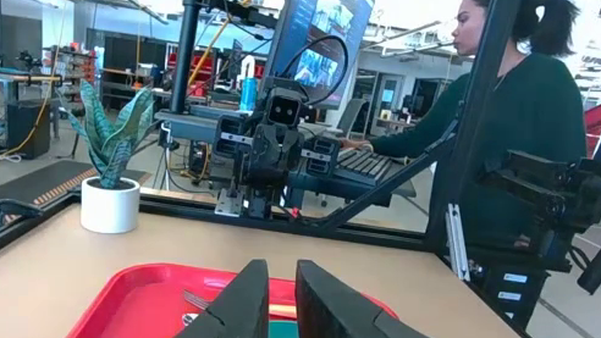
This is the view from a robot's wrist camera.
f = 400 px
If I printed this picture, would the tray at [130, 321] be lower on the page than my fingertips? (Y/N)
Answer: Y.
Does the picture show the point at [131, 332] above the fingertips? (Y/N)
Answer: N.
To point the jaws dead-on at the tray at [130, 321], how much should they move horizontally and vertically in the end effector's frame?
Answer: Left by 14.8 centimeters / down by 22.7 centimeters.
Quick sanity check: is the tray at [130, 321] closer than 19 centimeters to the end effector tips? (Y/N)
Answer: N.
